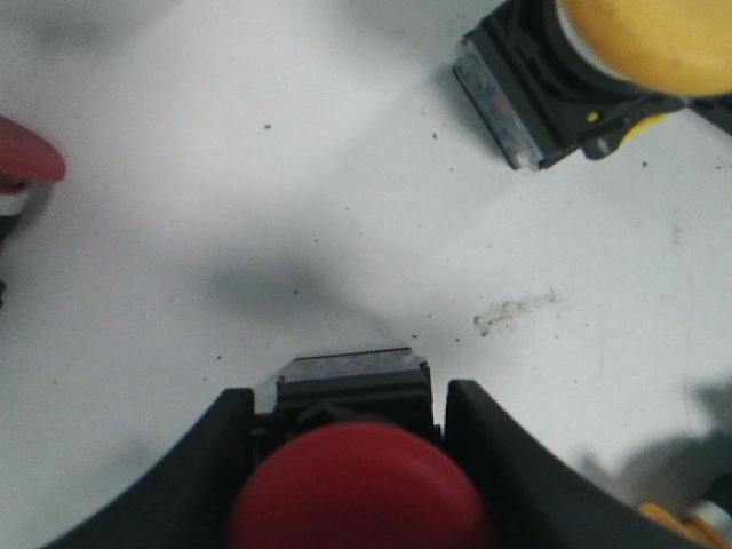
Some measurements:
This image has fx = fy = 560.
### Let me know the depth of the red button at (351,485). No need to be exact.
8 cm

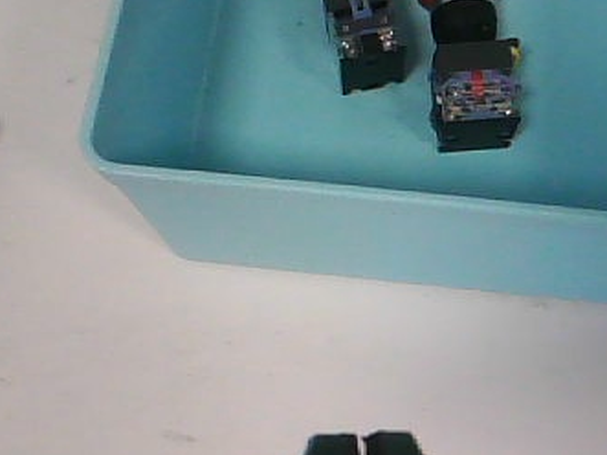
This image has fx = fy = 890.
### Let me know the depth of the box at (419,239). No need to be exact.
32 cm

